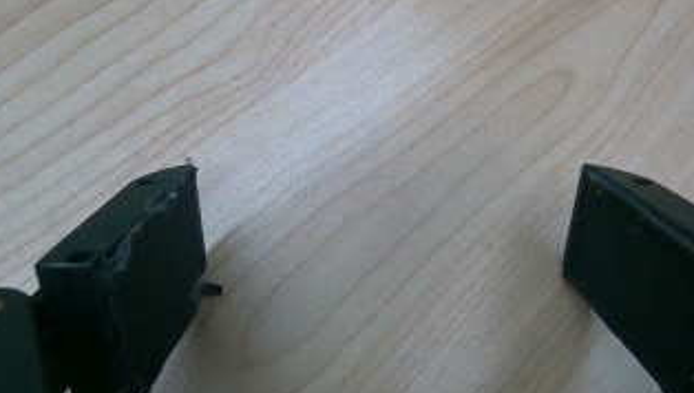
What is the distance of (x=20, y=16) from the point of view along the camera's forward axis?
0.133m

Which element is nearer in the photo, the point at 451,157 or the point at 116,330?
the point at 116,330

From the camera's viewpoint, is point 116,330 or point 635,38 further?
point 635,38

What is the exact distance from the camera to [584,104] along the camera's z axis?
0.119 m

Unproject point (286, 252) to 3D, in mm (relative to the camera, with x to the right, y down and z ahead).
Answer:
(-13, 12, 103)

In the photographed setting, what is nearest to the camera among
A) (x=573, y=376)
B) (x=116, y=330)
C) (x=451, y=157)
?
(x=116, y=330)

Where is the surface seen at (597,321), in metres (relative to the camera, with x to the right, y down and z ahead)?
(0.051, 0.025, 0.096)

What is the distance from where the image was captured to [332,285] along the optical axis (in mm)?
99

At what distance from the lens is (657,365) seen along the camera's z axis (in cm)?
6.7

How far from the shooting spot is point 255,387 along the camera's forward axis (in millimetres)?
91

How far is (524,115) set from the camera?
0.386 ft

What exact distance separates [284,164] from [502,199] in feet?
0.166

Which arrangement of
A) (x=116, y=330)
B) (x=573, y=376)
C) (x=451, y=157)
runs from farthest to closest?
1. (x=451, y=157)
2. (x=573, y=376)
3. (x=116, y=330)

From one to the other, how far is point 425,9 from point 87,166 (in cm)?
9.6

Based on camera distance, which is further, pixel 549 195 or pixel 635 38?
pixel 635 38

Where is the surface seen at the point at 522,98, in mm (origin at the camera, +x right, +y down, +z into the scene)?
(44, -25, 120)

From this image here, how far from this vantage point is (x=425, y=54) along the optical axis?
126mm

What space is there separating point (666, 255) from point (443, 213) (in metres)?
0.048

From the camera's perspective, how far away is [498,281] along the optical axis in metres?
0.100

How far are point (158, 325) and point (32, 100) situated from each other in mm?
81

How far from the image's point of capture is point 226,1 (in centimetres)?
13.5

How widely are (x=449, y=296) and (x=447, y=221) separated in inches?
0.66
